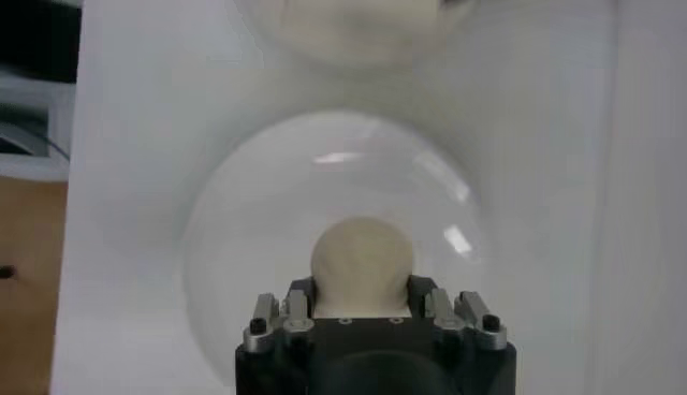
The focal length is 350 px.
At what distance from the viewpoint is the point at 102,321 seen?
13.27 inches

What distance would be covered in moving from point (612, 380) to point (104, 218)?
23.49 inches

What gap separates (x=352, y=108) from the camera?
37.6cm

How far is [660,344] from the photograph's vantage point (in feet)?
1.433

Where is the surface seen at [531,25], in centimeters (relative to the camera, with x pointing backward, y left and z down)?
(-41.0, -21.7, -20.9)

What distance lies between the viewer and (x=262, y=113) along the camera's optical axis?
36.2 cm

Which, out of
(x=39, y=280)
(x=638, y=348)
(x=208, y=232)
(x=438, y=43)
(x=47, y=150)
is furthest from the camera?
(x=39, y=280)

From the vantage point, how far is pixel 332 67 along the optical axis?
372 mm

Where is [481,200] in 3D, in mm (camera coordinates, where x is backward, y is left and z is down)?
(-400, -153, -5)

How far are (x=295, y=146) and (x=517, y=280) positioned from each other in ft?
0.965

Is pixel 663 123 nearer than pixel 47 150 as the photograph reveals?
Yes

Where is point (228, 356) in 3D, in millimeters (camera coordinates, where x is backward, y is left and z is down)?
(-352, 118, 152)

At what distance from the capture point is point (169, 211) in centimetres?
34.7

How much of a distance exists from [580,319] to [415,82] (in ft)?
1.127

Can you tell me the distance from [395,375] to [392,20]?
14.41 inches

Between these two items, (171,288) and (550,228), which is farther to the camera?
(550,228)

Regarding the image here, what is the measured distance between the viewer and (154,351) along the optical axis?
1.130 ft

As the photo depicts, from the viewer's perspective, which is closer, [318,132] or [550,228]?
[318,132]

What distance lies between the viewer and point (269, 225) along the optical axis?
1.176ft

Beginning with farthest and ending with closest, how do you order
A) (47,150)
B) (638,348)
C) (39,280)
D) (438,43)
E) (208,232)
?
(39,280) > (47,150) > (638,348) > (438,43) > (208,232)

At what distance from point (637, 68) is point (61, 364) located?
0.709 m

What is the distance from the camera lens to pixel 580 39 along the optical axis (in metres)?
0.420

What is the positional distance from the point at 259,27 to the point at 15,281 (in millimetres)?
1074
